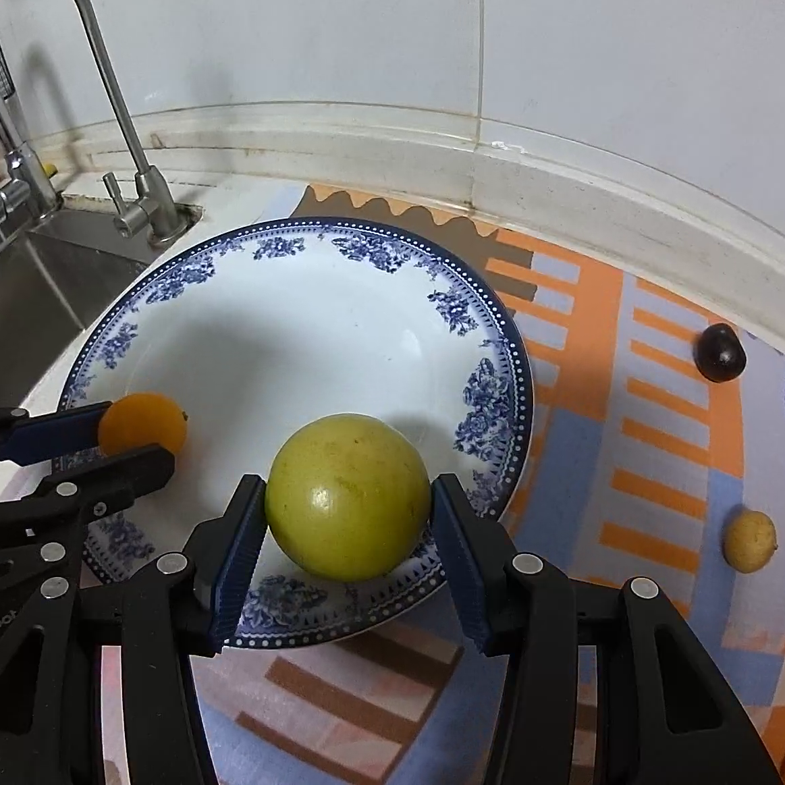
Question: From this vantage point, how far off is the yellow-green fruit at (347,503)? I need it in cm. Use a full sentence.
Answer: The estimated depth of the yellow-green fruit at (347,503) from the camera is 9.8 cm.

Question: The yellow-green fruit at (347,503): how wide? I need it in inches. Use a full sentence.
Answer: The yellow-green fruit at (347,503) measures 1.8 in across.

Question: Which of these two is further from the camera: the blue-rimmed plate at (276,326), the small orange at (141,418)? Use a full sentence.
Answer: Depth comparison of the blue-rimmed plate at (276,326) and the small orange at (141,418): the farther is the blue-rimmed plate.

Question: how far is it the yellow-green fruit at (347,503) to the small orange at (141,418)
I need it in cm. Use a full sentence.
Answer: The 3D distance between the yellow-green fruit at (347,503) and the small orange at (141,418) comes to 9.8 cm.

